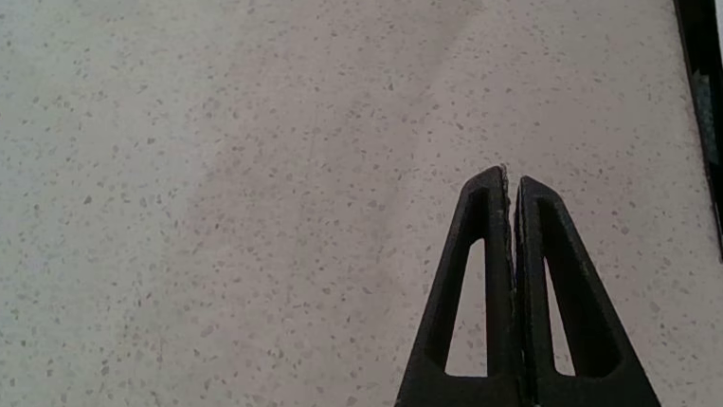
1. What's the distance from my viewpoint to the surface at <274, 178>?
33.5 cm
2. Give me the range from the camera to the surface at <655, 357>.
26.2 cm
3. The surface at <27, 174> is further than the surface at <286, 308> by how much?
6.1 cm
